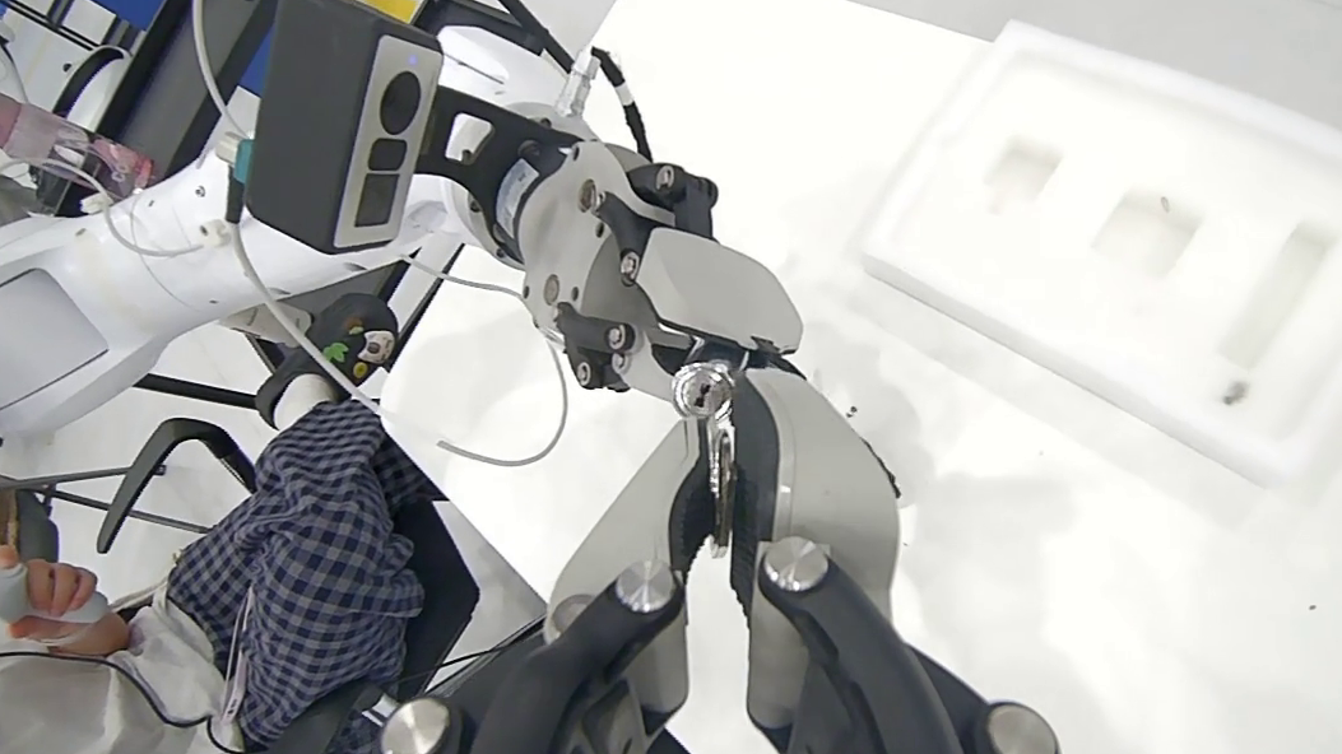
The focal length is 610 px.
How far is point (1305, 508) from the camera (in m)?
0.351
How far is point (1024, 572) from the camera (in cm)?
40.6
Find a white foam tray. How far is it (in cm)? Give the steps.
Location: (1198, 252)
Edges: (1077, 381), (1232, 92)
Span in pixels = √((1232 - 1077)² + (381 - 92)²) = 328 px
True span ≈ 21.6 cm
Distance = focal length · true span / span in pixels = 610 · 21.6 / 328 = 40.2 cm
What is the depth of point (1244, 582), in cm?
35.6
